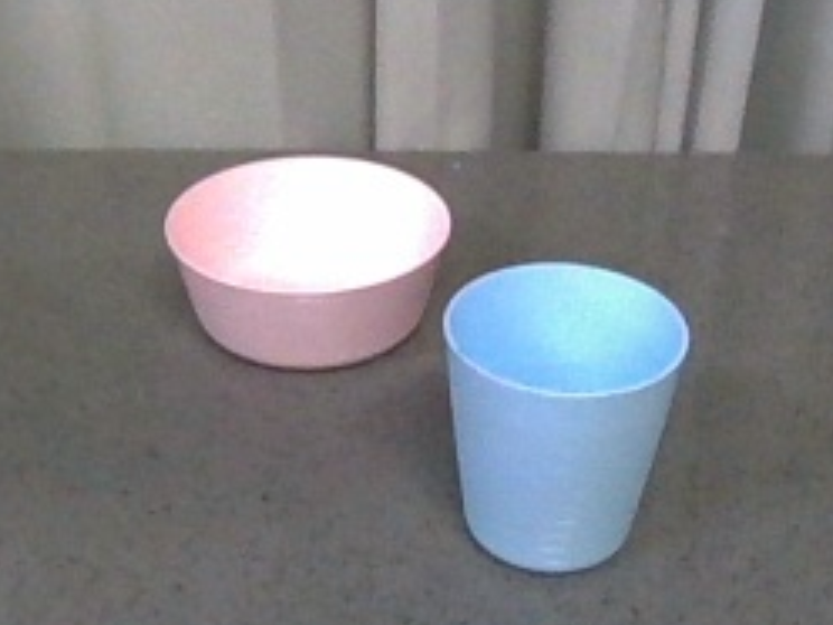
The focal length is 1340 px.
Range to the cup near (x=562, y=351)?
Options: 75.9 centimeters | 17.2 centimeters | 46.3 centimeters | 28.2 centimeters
46.3 centimeters
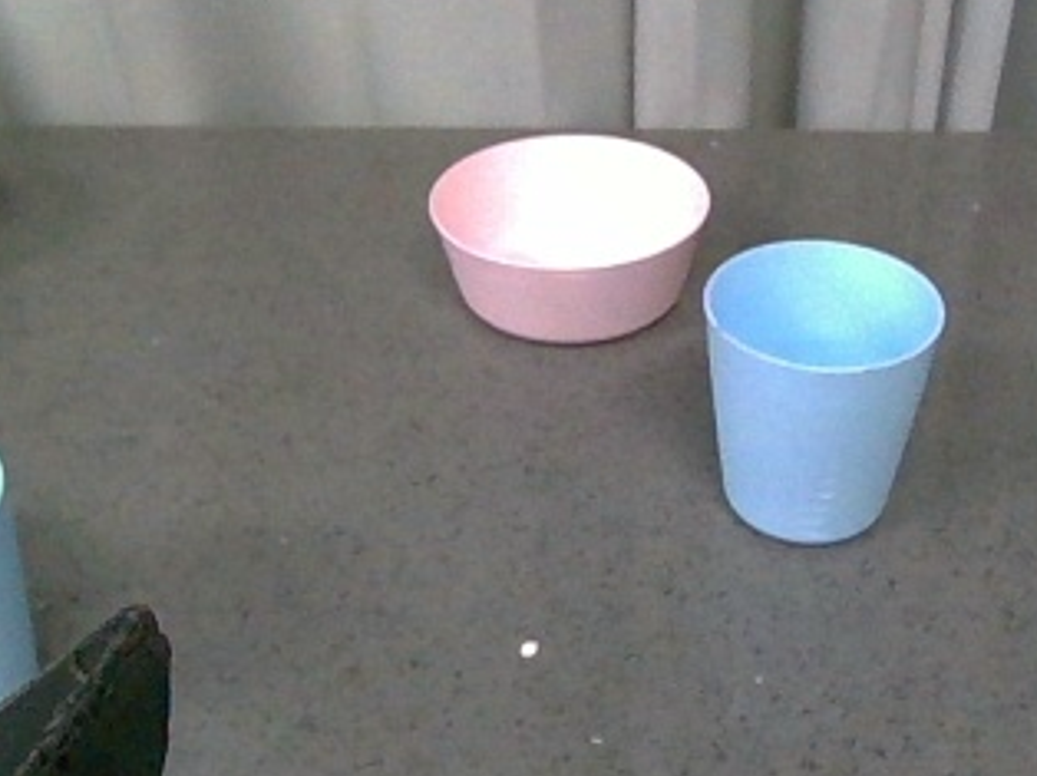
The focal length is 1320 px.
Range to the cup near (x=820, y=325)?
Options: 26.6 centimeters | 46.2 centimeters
46.2 centimeters
